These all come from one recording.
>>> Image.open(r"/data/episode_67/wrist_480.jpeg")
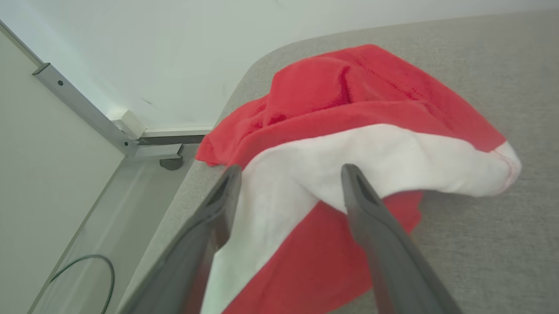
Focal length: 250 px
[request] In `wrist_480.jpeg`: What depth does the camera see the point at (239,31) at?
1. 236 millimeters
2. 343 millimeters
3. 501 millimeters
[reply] 3.
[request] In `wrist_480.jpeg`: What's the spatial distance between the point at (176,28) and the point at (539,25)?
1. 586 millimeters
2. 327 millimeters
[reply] 1.
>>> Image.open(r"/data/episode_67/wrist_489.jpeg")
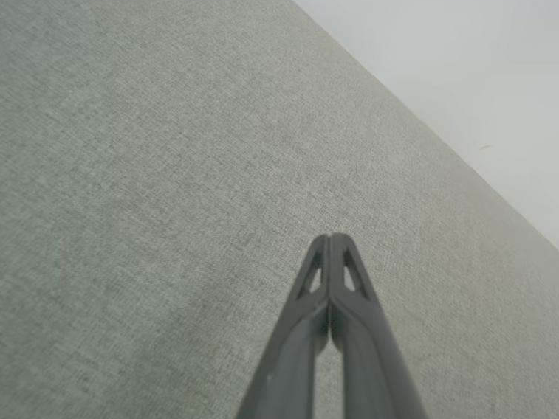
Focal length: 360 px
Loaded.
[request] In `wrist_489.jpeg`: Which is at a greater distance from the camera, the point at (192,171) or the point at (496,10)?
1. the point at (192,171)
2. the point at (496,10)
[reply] 2.
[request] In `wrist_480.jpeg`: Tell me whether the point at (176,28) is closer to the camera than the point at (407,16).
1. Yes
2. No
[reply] 2.
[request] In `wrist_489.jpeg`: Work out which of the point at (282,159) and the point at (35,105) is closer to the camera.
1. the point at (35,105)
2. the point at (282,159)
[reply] 1.
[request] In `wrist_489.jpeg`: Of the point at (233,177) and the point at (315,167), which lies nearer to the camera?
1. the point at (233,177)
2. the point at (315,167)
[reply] 1.
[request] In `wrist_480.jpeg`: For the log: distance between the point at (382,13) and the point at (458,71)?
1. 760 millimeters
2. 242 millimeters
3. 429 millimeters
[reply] 2.
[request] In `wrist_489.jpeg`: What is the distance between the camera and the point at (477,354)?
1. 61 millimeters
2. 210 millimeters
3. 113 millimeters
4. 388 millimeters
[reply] 2.
